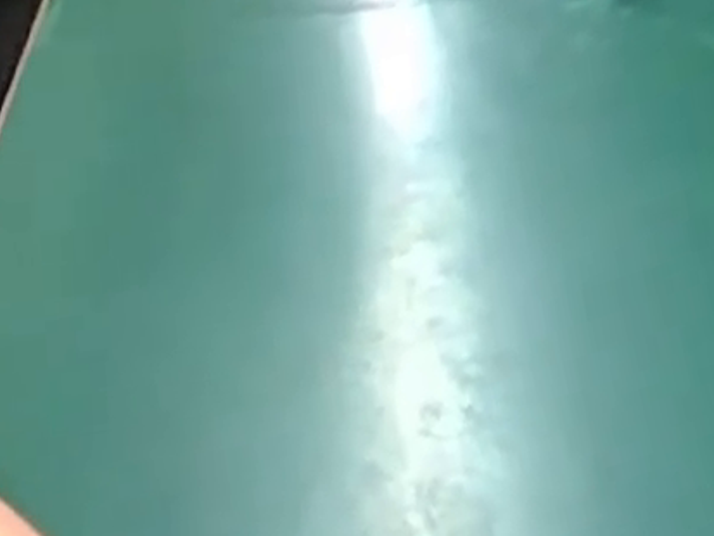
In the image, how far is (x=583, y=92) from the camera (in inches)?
16.76

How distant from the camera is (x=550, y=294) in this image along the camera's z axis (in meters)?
0.354

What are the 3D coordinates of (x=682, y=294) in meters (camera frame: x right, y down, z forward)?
(0.093, 0.008, 0.351)

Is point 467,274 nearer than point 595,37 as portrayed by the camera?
Yes

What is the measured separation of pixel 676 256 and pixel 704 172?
38 mm

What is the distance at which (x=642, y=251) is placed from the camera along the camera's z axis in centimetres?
36.2

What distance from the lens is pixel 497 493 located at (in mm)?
299

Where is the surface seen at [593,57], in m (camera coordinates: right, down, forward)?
(0.085, -0.075, 0.436)

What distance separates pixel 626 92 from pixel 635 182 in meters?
0.051

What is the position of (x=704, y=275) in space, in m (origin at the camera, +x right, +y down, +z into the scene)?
(0.101, 0.002, 0.355)

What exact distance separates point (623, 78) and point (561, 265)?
0.099 m

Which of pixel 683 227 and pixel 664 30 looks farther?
pixel 664 30

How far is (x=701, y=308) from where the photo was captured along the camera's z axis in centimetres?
34.7

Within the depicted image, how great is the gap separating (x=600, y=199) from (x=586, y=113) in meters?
0.050

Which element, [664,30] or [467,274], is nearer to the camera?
[467,274]

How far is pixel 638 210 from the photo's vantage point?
0.373 metres

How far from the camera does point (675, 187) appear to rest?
37.9 centimetres

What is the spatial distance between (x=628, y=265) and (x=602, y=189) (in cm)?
3.3

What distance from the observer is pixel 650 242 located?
1.195 feet

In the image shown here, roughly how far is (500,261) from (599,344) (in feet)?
0.132

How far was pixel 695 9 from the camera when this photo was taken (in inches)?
17.78
